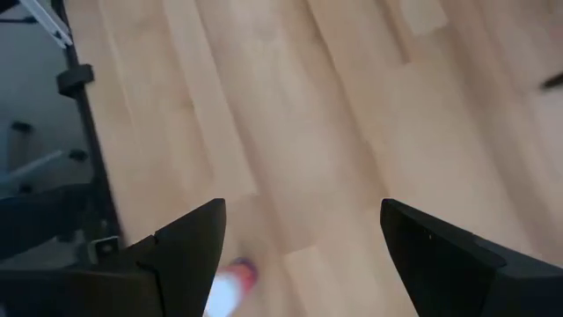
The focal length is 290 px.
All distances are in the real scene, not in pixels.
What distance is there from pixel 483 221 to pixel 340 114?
0.187 m

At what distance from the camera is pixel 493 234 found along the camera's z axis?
293mm

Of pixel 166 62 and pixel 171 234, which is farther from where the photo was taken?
pixel 166 62

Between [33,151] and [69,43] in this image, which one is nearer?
[69,43]

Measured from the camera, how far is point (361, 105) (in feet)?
1.084

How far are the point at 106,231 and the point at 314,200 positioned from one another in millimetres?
267

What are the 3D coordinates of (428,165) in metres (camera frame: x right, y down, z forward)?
(0.163, 0.006, 0.311)

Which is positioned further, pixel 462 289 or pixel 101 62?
pixel 101 62

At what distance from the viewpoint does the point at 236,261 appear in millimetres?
345

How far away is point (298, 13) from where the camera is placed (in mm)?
355

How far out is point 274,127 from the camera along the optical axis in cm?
34.9

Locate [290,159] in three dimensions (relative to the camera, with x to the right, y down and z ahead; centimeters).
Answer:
(1.3, -0.1, 34.2)

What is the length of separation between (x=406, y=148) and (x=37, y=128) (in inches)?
70.29

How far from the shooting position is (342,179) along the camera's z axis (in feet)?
1.077

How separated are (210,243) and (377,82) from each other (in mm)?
299

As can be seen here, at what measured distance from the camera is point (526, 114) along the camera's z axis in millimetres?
296

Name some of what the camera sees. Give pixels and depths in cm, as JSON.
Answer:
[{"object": "pink bottle", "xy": [230, 286], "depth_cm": 26.9}]

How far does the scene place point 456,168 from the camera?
0.305m
